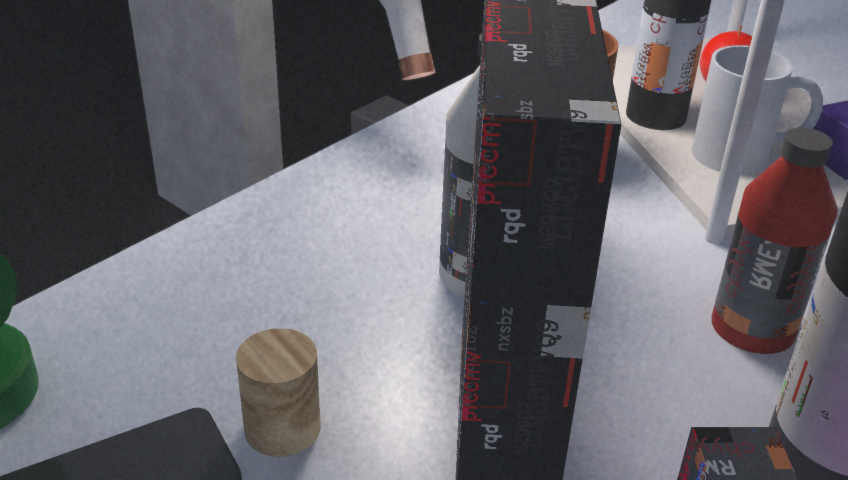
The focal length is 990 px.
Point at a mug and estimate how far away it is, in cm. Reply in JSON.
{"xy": [767, 112], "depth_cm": 86.3}
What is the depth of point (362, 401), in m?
0.671
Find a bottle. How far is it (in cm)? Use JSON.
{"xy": [777, 247], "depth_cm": 66.8}
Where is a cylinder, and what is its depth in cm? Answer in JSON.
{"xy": [279, 391], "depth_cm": 59.6}
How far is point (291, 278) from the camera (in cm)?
77.7
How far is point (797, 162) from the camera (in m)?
0.647
